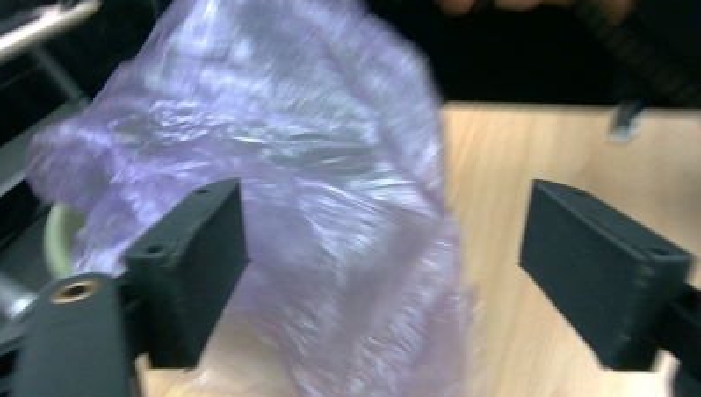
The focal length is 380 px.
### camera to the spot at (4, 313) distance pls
~138.4 cm

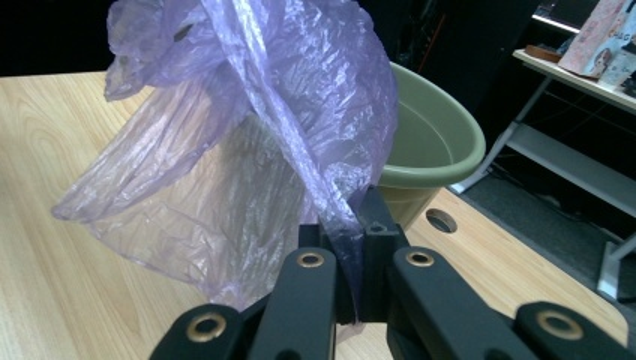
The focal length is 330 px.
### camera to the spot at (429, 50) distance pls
~194.6 cm

